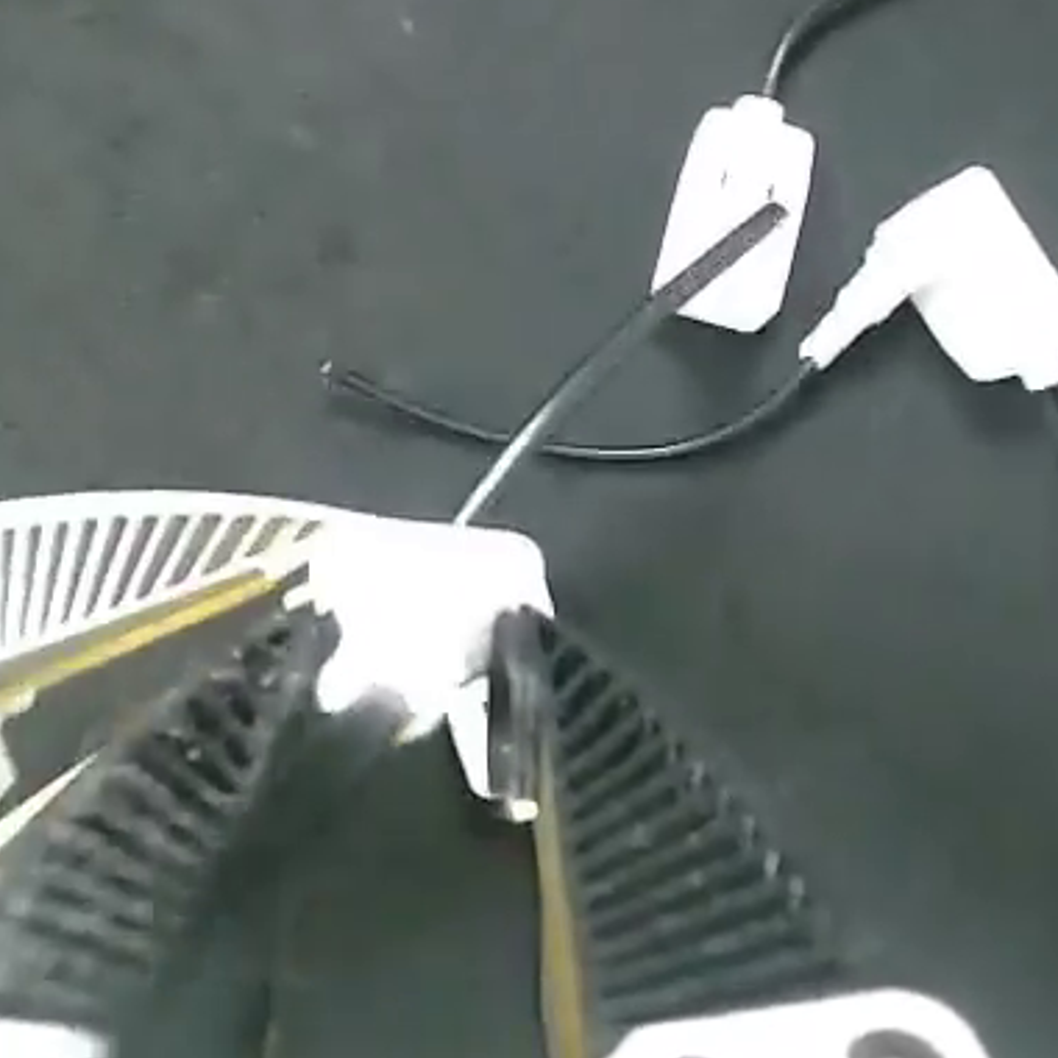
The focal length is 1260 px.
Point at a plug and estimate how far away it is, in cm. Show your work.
Pixel: (959, 251)
Edges: (941, 342), (959, 173)
Size in the image = sqrt((959 - 941)^2 + (342 - 173)^2) = 170 px
Physical size: about 4.0 cm
Distance from the camera = focal length * physical size / size in the image = 1260 * 4.0 / 170 = 29.6 cm
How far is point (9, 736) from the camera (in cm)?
16.1
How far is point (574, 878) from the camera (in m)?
0.094
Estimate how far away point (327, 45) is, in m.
0.315
